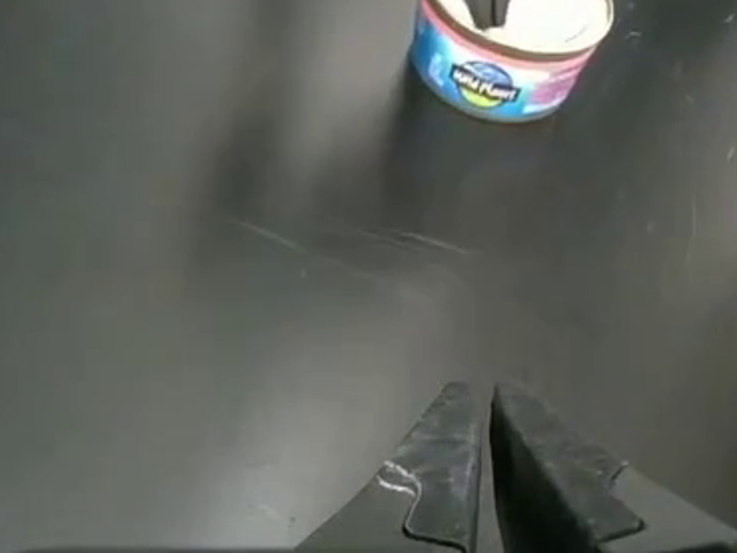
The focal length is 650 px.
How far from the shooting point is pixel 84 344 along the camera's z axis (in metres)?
0.214

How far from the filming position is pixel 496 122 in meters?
0.294

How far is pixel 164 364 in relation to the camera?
0.213 meters

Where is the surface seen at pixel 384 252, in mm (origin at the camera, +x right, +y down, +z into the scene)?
(7, -9, 247)

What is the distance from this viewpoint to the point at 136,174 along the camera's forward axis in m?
0.252

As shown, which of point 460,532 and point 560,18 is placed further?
point 560,18

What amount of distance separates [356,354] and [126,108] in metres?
0.138

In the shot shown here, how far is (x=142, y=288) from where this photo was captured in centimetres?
22.7

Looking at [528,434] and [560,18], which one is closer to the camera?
[528,434]

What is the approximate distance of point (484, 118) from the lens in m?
0.295

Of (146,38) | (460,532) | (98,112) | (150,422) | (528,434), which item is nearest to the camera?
(460,532)

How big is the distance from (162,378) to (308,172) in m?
0.100

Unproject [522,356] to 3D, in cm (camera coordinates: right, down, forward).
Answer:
(5.6, 2.9, 23.0)

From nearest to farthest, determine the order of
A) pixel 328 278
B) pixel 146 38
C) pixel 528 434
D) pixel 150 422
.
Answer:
pixel 528 434, pixel 150 422, pixel 328 278, pixel 146 38

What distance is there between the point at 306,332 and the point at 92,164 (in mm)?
104

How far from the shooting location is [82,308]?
22.0 cm

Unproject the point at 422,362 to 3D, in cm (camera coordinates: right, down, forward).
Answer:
(1.9, 3.0, 22.4)

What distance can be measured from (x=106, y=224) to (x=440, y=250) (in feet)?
0.394

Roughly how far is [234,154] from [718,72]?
26.3 cm

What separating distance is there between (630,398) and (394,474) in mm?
179

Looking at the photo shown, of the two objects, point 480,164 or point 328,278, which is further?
point 480,164

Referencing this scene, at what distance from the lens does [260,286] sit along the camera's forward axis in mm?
233

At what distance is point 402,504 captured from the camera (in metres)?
0.065
